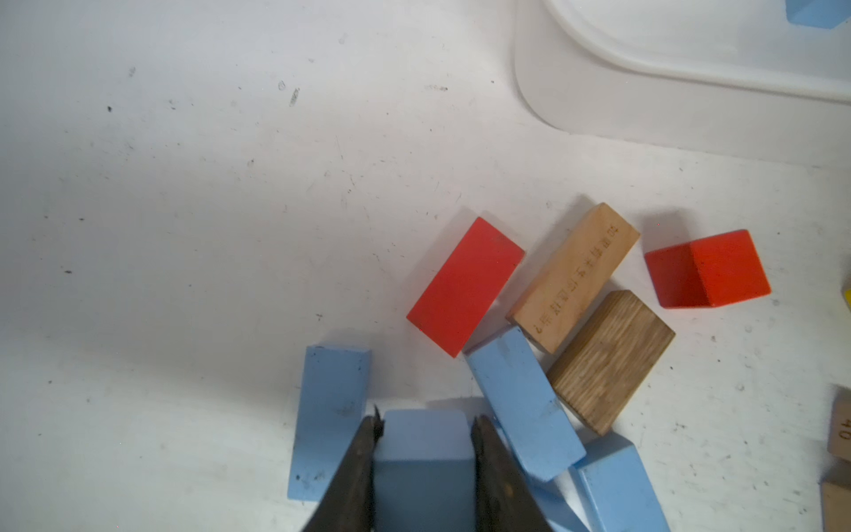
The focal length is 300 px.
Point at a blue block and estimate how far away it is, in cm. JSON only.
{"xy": [423, 464], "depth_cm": 7.5}
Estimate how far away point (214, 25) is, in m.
0.184
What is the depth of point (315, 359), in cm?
13.8
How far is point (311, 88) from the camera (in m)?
0.178
